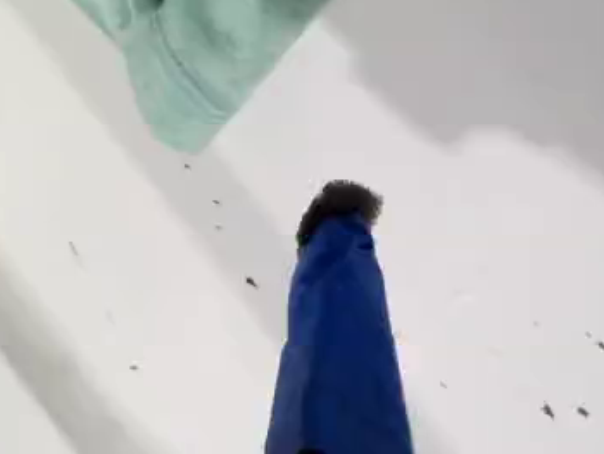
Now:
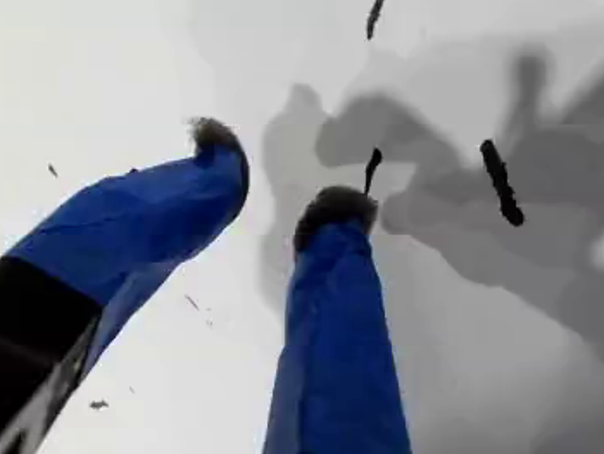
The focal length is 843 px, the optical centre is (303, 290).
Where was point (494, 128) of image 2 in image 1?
out of view
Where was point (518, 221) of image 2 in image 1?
out of view
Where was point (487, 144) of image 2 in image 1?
out of view
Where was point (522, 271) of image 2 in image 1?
out of view
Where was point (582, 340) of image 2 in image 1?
out of view
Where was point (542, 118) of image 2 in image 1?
out of view
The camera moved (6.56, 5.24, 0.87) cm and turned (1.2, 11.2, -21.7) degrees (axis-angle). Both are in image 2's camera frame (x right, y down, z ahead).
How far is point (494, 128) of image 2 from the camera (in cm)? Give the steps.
In image 1: out of view, so can't triangulate
Depth by eye: about 15.7 cm
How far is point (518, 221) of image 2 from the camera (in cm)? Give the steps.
In image 1: out of view, so can't triangulate
Depth by eye: about 15.9 cm
